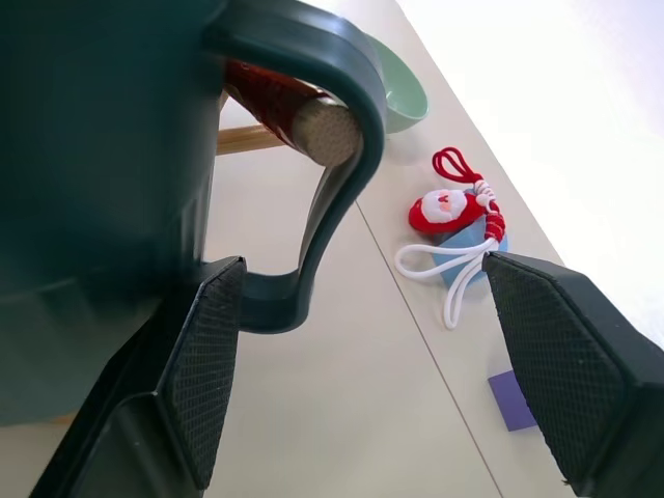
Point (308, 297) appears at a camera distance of 100 mm.
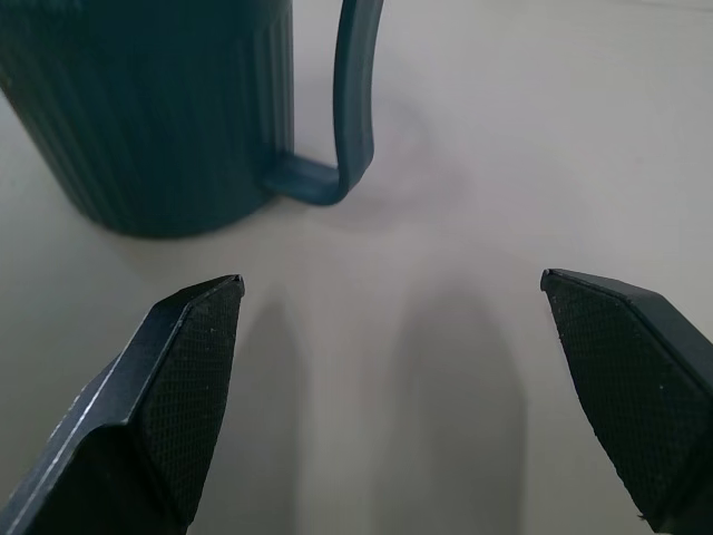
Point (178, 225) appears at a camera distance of 128 mm.
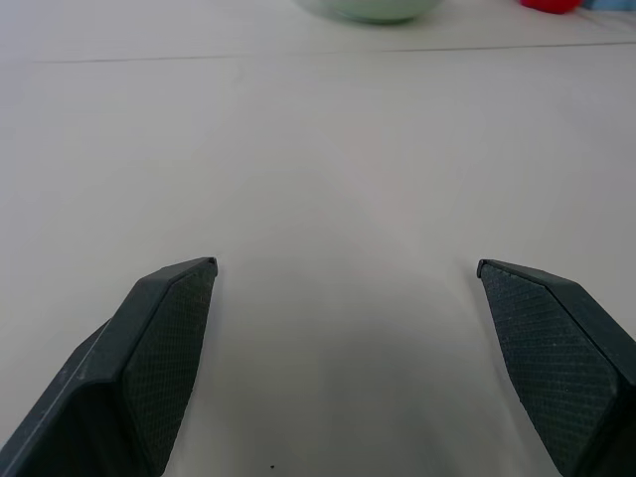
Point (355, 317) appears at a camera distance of 103 mm.
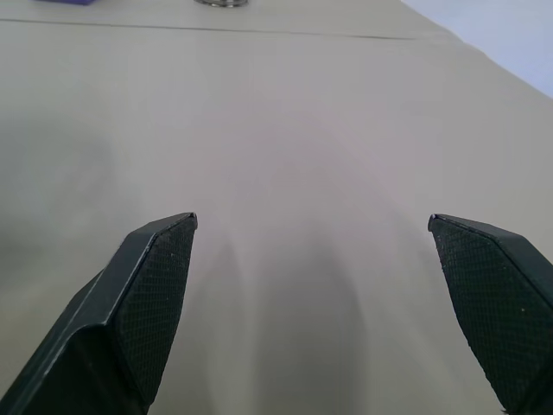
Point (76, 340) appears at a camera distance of 54 mm.
